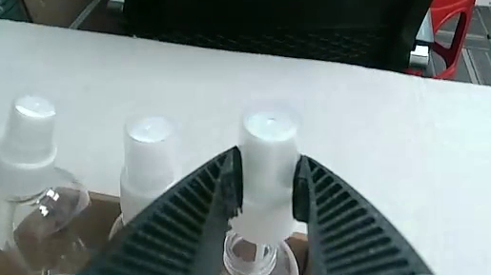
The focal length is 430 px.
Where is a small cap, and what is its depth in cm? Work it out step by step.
Position in the image: (24, 151)
Edges: (15, 195), (37, 96)
Apparent size = √((37 - 15)² + (195 - 96)²) = 101 px
Physical size ≈ 4.4 cm
Distance = focal length × physical size / apparent size = 430 × 4.4 / 101 = 18.7 cm
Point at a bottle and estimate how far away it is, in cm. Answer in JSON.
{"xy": [39, 203], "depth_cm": 19.1}
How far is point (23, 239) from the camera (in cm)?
19.9
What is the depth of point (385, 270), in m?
0.09
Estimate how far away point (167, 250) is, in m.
0.09
